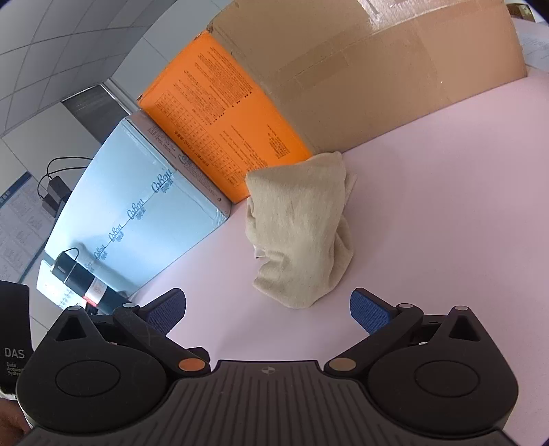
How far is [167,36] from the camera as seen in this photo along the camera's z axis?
3085 mm

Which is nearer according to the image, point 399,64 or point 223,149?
point 399,64

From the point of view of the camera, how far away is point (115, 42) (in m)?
2.626

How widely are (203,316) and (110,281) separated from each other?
39.5 centimetres

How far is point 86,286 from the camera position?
0.491 metres

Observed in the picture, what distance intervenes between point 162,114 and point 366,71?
35.9 centimetres

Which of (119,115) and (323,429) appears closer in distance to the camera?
(323,429)

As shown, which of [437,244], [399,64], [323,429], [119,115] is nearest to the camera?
[323,429]

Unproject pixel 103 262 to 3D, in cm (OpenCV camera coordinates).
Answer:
(-40.7, 8.2, 54.7)

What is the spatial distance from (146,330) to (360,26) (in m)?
0.371

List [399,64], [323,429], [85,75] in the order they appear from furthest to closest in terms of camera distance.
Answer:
1. [85,75]
2. [399,64]
3. [323,429]

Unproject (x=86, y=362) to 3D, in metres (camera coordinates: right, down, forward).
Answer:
(-0.047, 0.034, 0.048)

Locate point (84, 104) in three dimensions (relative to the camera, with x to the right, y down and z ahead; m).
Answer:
(-2.980, -2.080, 3.038)

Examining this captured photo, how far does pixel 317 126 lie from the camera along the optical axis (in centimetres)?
35.8

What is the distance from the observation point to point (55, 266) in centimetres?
44.4

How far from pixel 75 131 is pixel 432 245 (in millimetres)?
4197

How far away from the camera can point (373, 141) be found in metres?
0.356

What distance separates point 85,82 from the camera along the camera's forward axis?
9.539 feet

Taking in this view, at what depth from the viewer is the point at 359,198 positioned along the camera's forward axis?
30.4 centimetres

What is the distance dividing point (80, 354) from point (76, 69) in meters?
4.274

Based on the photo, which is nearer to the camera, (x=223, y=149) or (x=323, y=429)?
(x=323, y=429)

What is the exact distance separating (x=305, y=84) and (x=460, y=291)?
31.5cm

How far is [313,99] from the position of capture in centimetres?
32.8
